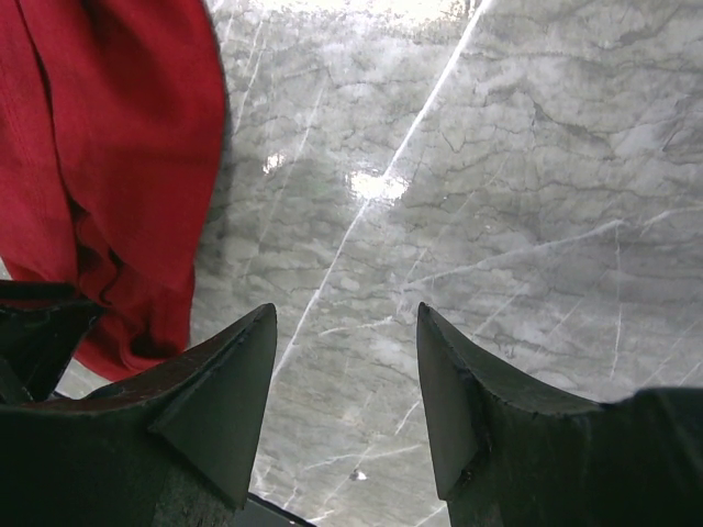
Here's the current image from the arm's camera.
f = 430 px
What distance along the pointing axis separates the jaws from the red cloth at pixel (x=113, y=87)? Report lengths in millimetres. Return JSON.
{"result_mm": 93}
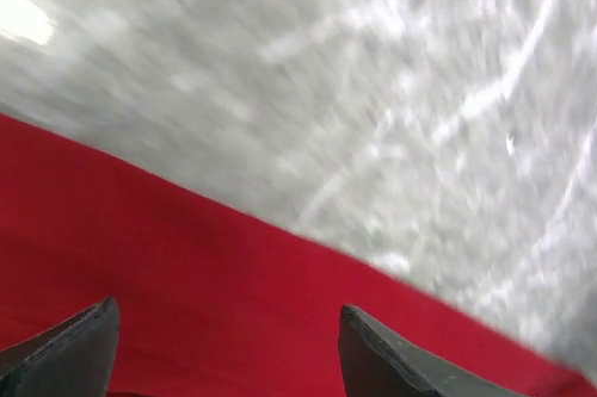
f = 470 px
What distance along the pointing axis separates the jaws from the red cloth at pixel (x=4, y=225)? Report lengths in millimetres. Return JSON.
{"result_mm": 48}
